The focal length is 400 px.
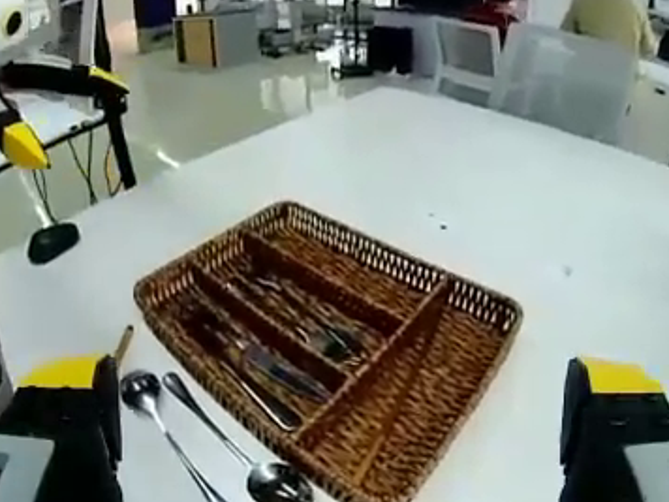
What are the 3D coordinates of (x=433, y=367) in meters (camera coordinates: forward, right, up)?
(0.386, 0.099, -0.121)

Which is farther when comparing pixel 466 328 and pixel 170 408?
pixel 466 328

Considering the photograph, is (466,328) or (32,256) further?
(32,256)

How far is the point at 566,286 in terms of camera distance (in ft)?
1.577

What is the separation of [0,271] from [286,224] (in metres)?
0.493

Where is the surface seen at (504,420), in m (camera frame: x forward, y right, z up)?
(0.337, 0.161, -0.170)

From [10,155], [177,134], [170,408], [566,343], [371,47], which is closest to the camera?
[10,155]

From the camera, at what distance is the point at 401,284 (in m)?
0.479

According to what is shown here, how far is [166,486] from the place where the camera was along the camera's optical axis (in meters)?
0.282

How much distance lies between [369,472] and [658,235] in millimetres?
654

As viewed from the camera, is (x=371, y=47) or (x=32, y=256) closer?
(x=32, y=256)

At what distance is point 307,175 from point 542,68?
0.853m

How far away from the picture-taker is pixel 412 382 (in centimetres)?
37.1

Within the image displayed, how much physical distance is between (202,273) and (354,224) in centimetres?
25.5

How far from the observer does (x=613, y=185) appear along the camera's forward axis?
0.710 m

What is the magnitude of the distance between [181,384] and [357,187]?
1.495ft

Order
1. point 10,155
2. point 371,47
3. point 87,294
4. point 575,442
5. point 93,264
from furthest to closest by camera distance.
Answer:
point 371,47 > point 93,264 > point 87,294 > point 10,155 > point 575,442

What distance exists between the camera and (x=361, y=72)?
13.835ft

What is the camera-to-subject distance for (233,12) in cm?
434.2

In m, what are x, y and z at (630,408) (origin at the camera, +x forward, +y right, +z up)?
(0.069, 0.068, -0.041)

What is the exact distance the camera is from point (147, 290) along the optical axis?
425 millimetres

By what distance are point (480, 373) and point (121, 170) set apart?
2.805ft

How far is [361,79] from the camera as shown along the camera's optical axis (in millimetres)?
4122
